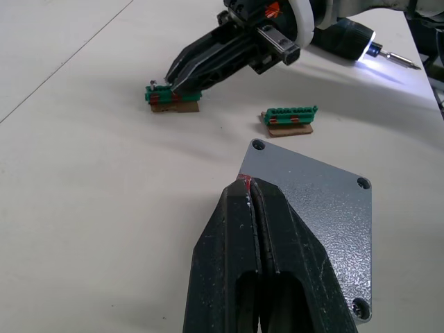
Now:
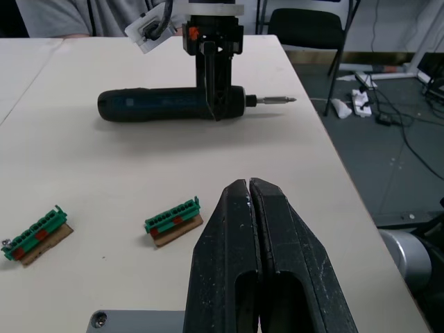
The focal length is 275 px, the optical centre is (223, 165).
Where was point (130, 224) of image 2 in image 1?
[245, 113]
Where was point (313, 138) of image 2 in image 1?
[424, 104]
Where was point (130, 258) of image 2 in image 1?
[243, 138]
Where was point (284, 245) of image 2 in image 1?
on the gripper
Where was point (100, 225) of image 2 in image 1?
[219, 105]
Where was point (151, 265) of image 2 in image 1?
hidden
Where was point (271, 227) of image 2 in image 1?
on the gripper
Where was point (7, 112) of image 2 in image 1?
out of view
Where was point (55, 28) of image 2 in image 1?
out of view
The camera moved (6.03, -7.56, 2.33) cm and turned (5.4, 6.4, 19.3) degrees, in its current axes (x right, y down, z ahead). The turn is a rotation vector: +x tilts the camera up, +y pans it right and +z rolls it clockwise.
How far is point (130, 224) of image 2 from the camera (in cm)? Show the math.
Same point in image 1: (245, 113)
Lens distortion: small
Without the rotation = (245, 113) rotated by (-5.4, -6.4, -19.3) degrees = (201, 140)
Shift in y = 140 - 224 = -84 px
Pixels from centre = 140 - 165 = -25 px
Depth = (focal length · move down - pixels from centre · move ahead) / shift = (275 · (-7.56) - (-25) · 2.33) / (-84) = (-2079 - (-58.25)) / (-84) = -2020.75 / (-84) = 24.1 cm
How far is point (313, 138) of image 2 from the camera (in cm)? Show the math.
Same point in image 1: (424, 104)
Lens distortion: small
Without the rotation = (424, 104) rotated by (-5.4, -6.4, -19.3) degrees = (353, 81)
Shift in y = 81 - 138 = -57 px
Pixels from centre = 81 - 165 = -84 px
Depth = (focal length · move down - pixels from centre · move ahead) / shift = (275 · (-7.56) - (-84) · 2.33) / (-57) = (-2079 - (-195.72)) / (-57) = -1883.28 / (-57) = 33.0 cm
